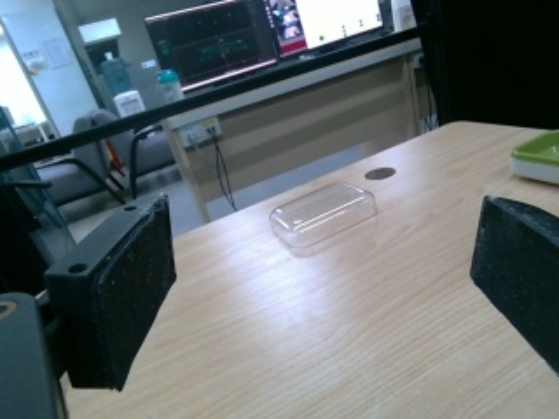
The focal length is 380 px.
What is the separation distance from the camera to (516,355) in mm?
261

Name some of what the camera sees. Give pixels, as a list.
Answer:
- clear lid (325, 210)

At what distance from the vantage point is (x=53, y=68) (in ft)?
12.352

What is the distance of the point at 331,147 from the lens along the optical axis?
4.949 ft

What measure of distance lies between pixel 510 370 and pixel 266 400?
0.175 metres

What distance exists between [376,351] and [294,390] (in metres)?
0.072

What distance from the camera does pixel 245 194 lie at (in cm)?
145.5

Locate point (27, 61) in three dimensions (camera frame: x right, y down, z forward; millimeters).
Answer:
(-2472, -1446, 3722)

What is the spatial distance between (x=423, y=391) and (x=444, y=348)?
42 mm

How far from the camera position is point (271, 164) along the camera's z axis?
1.457 meters

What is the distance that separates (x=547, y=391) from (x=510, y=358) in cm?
3.0

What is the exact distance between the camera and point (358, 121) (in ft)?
4.923

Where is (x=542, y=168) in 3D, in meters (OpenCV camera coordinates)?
(0.307, -0.048, 0.434)

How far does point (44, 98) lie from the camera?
381.5 cm

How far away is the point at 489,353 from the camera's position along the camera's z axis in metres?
0.269
